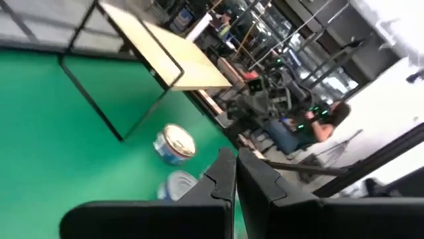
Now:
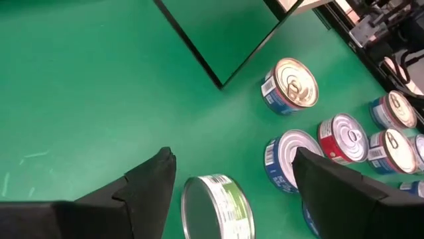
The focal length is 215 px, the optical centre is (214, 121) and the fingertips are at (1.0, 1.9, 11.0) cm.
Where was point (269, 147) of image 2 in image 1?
[162, 184]
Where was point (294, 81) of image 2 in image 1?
[178, 139]
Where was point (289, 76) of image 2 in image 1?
[175, 135]
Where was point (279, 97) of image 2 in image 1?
[169, 149]
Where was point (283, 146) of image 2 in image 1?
[172, 181]
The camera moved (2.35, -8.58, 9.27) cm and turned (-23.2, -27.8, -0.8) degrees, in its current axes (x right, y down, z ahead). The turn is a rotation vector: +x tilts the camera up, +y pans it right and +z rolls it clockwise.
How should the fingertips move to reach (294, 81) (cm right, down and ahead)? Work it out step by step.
In image 1: (178, 139)
Lens distortion: small
Without the rotation = (178, 139) rotated by (23.2, 27.8, 0.8) degrees = (288, 47)
Parallax in y = 47 - 81 = -34 px
Pixels from centre = 47 - 121 = -74 px
Depth = (focal length · move down - pixels from centre · move ahead) / parallax = (215 · (-8.58) - (-74) · 9.27) / (-34) = (-1844.7 - (-685.98)) / (-34) = -1158.72 / (-34) = 34.1 cm
Right of the camera ≈ 12.8 cm
Down from the camera ≈ -6.5 cm
Offset = (right, down, depth) - fingertips = (12.8, -6.5, 34.1) - (1.0, 1.9, 11.0) = (11.8, -8.4, 23.1) cm
If I closed now, would that point be between the fingertips? no
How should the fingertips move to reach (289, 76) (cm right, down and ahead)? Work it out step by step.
In image 1: (175, 135)
Lens distortion: small
Without the rotation = (175, 135) rotated by (23.2, 27.8, 0.8) degrees = (285, 42)
Parallax in y = 42 - 76 = -34 px
Pixels from centre = 42 - 121 = -79 px
Depth = (focal length · move down - pixels from centre · move ahead) / parallax = (215 · (-8.58) - (-79) · 9.27) / (-34) = (-1844.7 - (-732.33)) / (-34) = -1112.37 / (-34) = 32.7 cm
Right of the camera = (x - centre x) · depth / focal length = (289 - 214) · 32.7 / 215 = 11.4 cm
Down from the camera = (y - centre y) · depth / focal length = (76 - 121) · 32.7 / 215 = -6.8 cm
Offset = (right, down, depth) - fingertips = (11.4, -6.8, 32.7) - (1.0, 1.9, 11.0) = (10.4, -8.7, 21.7) cm
If I closed now, would that point be between the fingertips? no
